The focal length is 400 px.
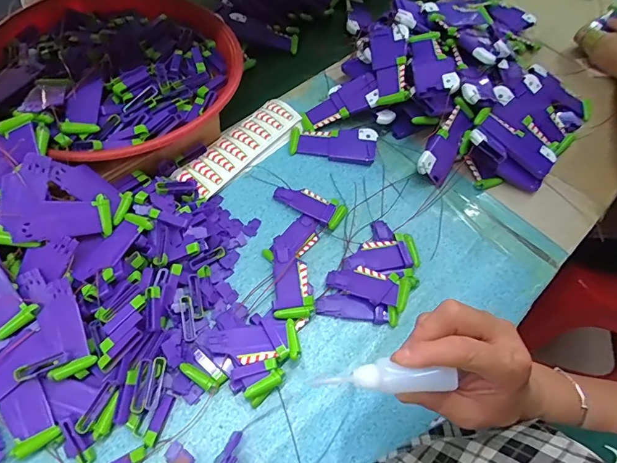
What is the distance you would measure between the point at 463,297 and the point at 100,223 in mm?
417

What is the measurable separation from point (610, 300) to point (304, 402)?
73.4cm

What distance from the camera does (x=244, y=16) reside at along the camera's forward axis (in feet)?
2.190

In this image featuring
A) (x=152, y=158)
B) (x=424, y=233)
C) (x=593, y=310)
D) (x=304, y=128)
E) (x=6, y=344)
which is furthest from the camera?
(x=593, y=310)

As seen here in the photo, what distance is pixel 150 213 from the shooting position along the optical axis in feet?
1.441

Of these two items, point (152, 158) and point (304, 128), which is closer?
point (152, 158)

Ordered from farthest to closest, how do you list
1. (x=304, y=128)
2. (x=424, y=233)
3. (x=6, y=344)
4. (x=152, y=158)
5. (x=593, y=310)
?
(x=593, y=310) > (x=304, y=128) > (x=424, y=233) > (x=152, y=158) > (x=6, y=344)

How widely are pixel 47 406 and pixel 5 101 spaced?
0.326 m

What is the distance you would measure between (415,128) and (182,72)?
323 millimetres

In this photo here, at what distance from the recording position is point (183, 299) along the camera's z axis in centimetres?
41.9

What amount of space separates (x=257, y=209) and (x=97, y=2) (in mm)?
379

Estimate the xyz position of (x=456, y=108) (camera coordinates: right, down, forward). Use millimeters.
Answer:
(201, -167, 559)

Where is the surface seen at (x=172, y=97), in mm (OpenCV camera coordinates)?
(-168, -165, 485)

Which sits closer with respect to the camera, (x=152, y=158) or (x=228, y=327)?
(x=228, y=327)

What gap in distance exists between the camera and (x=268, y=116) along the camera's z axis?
0.562 metres

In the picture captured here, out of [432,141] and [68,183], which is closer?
[68,183]

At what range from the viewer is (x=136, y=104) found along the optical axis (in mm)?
454

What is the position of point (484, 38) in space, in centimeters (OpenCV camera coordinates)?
(26.2, -28.9, 61.8)

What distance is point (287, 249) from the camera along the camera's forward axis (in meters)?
0.464

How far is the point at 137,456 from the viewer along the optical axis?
13.73 inches

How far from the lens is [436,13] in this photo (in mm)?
597

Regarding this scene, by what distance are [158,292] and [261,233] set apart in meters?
0.143

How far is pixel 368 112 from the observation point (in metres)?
0.567
